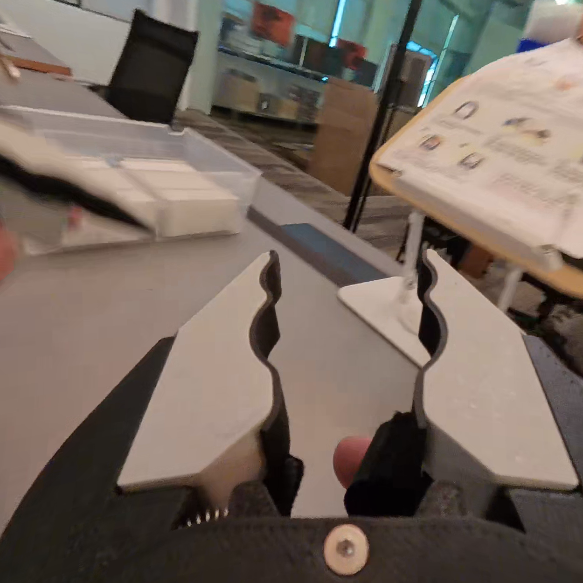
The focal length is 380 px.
Of the two, the surface at <352, 211> and the surface at <60, 353>, the farther is the surface at <352, 211>.
Straight-line distance, the surface at <184, 330> to the surface at <119, 174>: 50.2 cm.
When the surface at <119, 174> and the surface at <241, 398> are compared by distance to the camera, the closer is the surface at <241, 398>.
The surface at <60, 353> lies at a distance from the surface at <241, 398> of about 31.8 cm.
The depth of the surface at <11, 145> is 17.2 cm.
The distance from the surface at <352, 211> to the surface at <11, 145> is 196.5 cm.
The depth of the surface at <422, 405> is 7.1 cm.
From where the picture was taken, the surface at <184, 330> is about 9.8 cm away.
